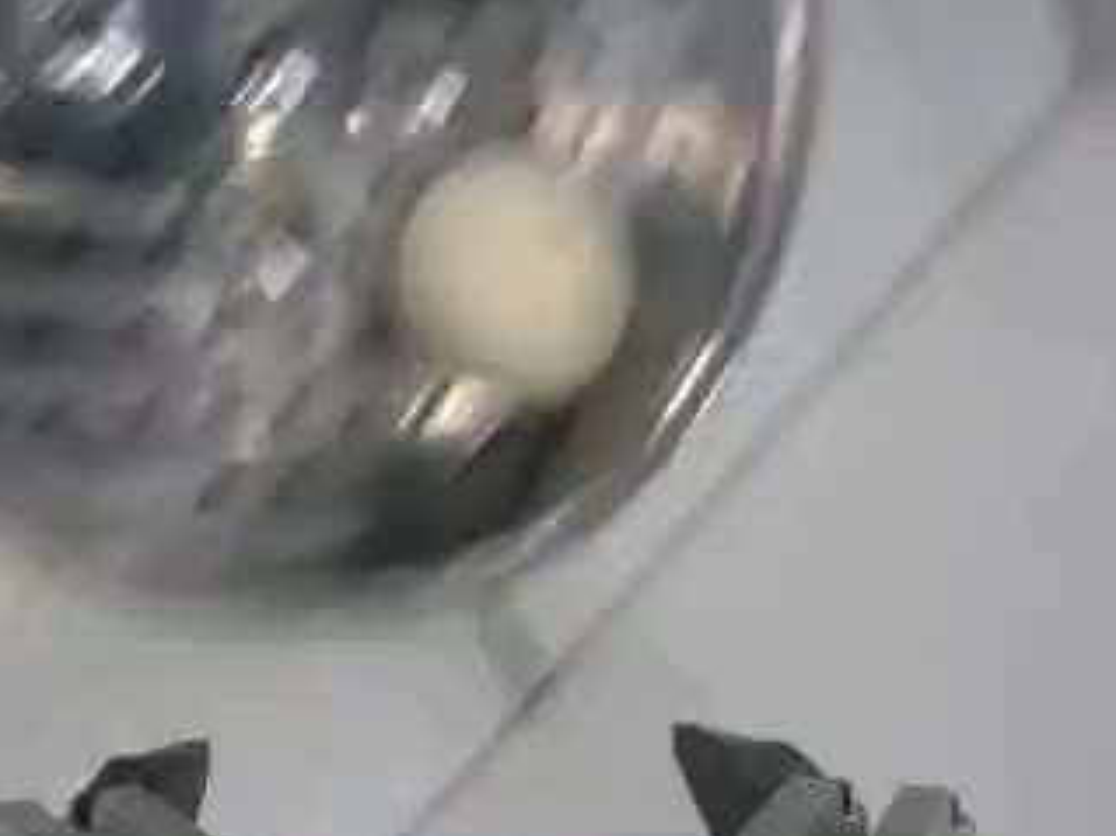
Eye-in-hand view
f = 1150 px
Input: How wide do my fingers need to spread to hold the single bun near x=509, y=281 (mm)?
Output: 73 mm
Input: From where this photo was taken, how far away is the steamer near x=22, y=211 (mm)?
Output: 297 mm
